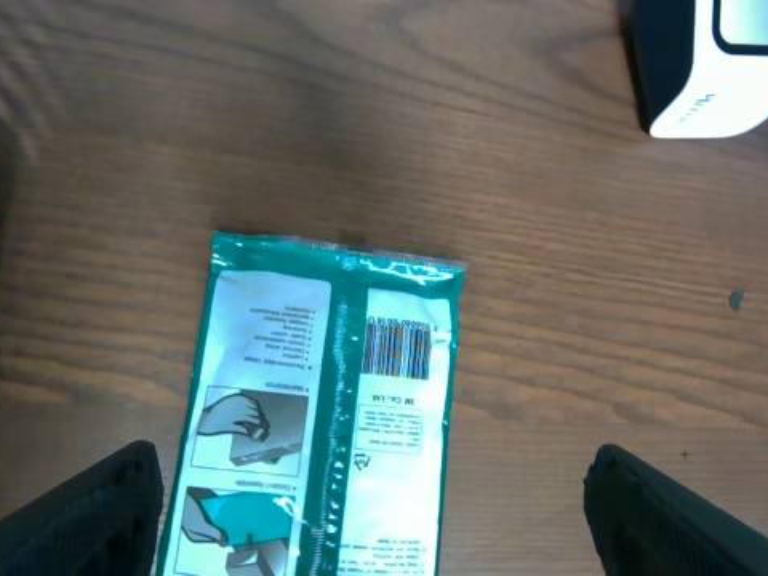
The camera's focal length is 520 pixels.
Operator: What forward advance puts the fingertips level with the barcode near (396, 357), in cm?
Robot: about 16.0 cm
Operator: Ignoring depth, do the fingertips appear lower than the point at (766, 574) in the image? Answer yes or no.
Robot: no
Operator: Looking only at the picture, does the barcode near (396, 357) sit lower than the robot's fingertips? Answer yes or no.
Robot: no
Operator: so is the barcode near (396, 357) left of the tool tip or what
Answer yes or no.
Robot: no
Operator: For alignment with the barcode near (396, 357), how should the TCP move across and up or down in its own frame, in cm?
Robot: 1.1 cm to the right, 8.1 cm down
